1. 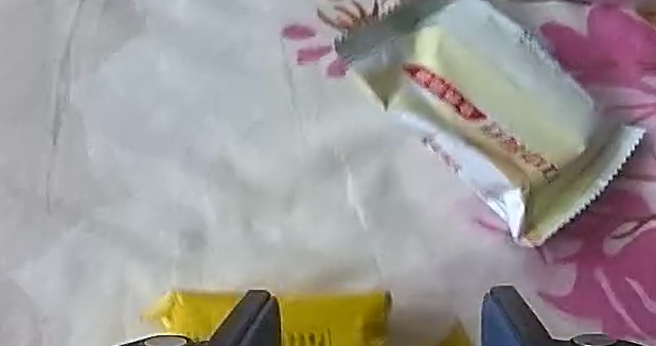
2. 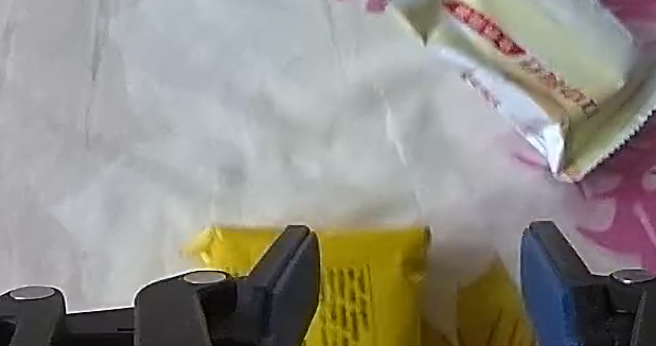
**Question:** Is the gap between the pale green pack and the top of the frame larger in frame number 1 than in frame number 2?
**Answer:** yes

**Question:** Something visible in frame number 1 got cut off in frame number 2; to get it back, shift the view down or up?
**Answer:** up

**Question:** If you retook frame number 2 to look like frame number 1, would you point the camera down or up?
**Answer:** up

